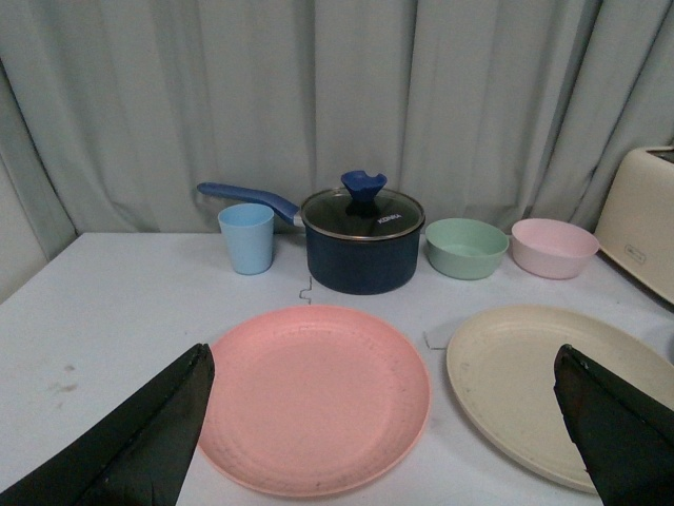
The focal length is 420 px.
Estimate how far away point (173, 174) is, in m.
0.634
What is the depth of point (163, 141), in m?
0.600
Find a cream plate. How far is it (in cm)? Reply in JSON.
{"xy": [501, 352], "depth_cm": 45.8}
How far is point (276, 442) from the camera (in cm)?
36.9
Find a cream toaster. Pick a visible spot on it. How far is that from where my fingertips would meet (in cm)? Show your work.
Where the fingertips would meet: at (373, 347), depth ~ 10.2 cm
Cream toaster: at (635, 227), depth ~ 59.0 cm
Forward = object depth - fingertip depth = 59.0 - 10.2 = 48.8 cm
Right of the fingertips ~ 41.5 cm
Down from the fingertips ~ -6.7 cm
Distance = sqrt(forward**2 + right**2 + down**2) = sqrt(48.8**2 + 41.5**2 + (-6.7)**2) = 64.4 cm
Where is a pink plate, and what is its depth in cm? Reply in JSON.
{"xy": [319, 405], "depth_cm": 40.4}
